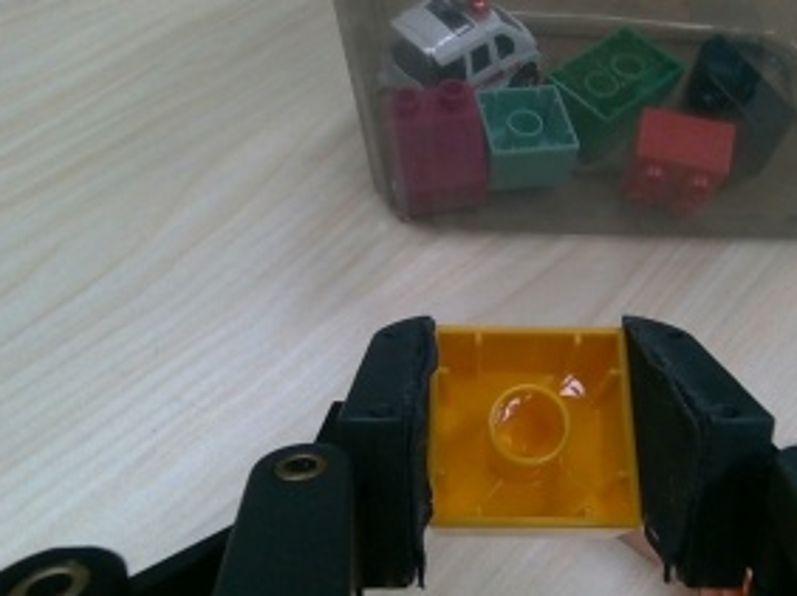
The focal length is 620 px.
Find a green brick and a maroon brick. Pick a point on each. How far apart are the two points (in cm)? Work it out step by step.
Green brick: at (614, 83), depth ≈ 16.3 cm
Maroon brick: at (436, 139), depth ≈ 18.4 cm
Gap in the image plane ≈ 4.9 cm
Depth gap = 18.4 − 16.3 = 2.1 cm
Distance = √(gap in the image plane² + depth gap²) = √(4.9² + 2.1²) = 5.3 cm
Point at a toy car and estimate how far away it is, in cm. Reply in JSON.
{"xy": [464, 40], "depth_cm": 15.1}
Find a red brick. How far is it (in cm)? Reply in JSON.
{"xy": [682, 156], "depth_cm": 18.9}
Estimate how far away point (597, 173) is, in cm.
19.7
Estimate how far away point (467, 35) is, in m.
0.150
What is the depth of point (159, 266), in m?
0.213
